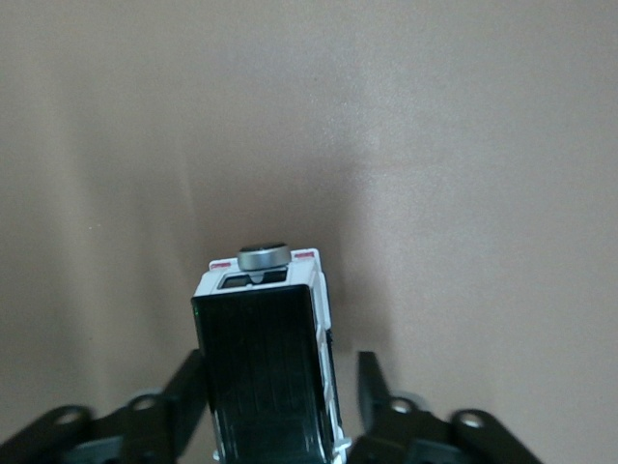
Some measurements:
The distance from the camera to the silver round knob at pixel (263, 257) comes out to 14 centimetres.
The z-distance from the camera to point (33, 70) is 18 centimetres.
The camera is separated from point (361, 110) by 18 centimetres.
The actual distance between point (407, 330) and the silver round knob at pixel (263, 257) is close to 9 centimetres.
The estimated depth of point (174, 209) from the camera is 18 centimetres.
